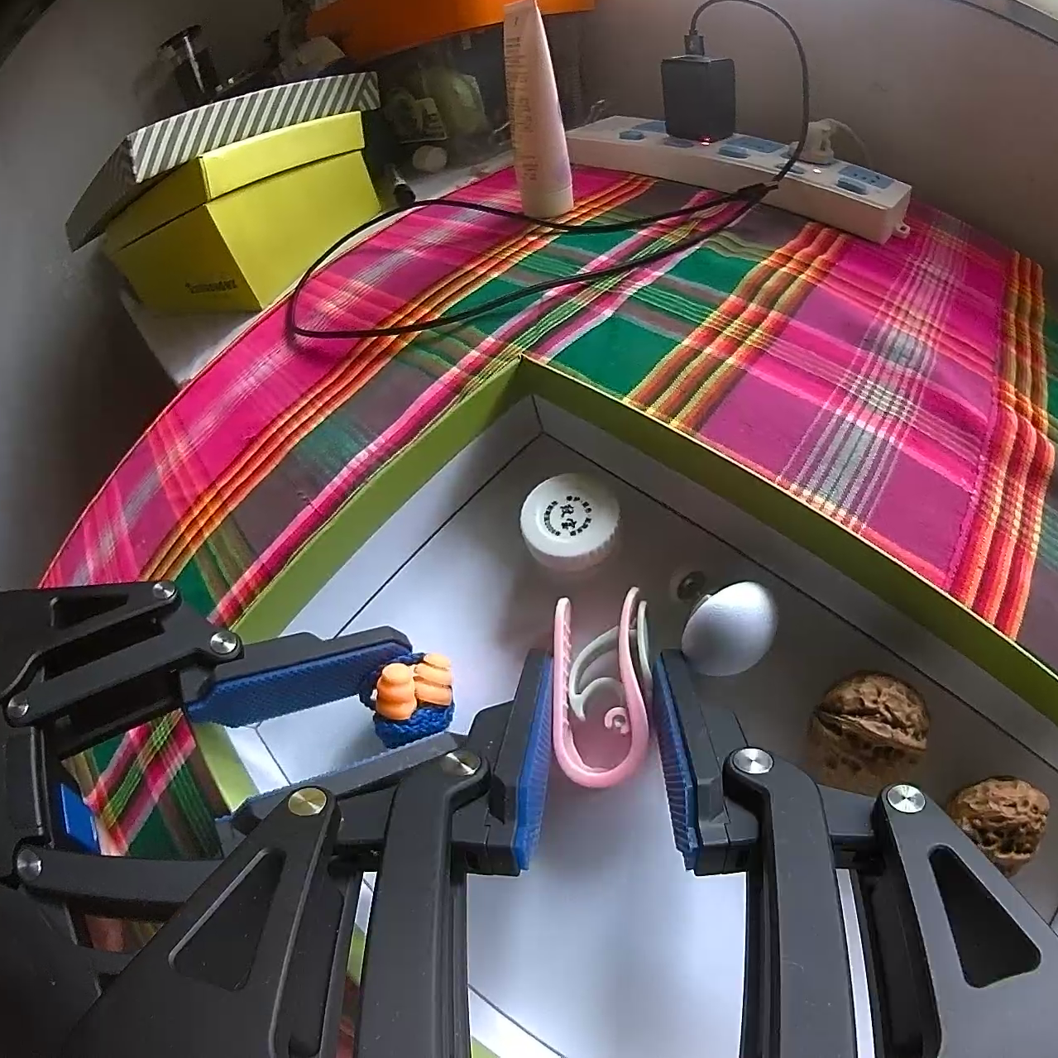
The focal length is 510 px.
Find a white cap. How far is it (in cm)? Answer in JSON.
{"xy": [568, 514], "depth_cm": 13.4}
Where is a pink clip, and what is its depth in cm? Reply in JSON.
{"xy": [628, 720], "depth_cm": 11.0}
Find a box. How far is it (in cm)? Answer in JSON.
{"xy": [223, 234], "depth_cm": 21.5}
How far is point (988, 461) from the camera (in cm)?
15.0
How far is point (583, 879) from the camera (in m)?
0.10
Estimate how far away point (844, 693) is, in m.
0.10
